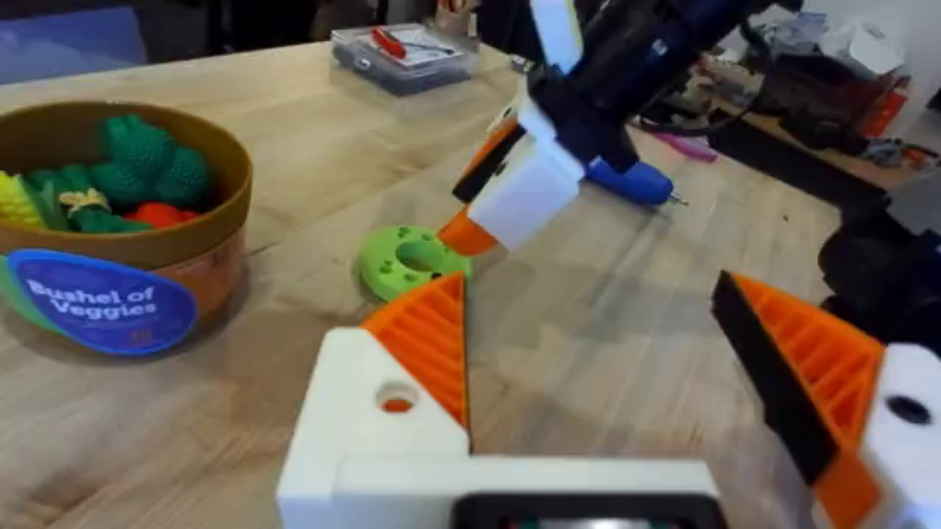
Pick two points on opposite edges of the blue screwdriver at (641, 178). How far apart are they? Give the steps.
Actual size ≈ 4.6 cm
Endpoints: (631, 201), (648, 165)
Apparent size = √((648 − 631)² + (201 − 165)²) = 40 px
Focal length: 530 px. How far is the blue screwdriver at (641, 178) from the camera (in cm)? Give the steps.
Depth = focal length × actual size / apparent size = 530 × 4.6 / 40 = 61.0 cm
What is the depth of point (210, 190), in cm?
34.1
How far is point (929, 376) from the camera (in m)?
0.12
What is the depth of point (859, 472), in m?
0.10
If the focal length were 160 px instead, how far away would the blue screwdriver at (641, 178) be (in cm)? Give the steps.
Depth = focal length × actual size / apparent size = 160 × 4.6 / 40 = 18.4 cm
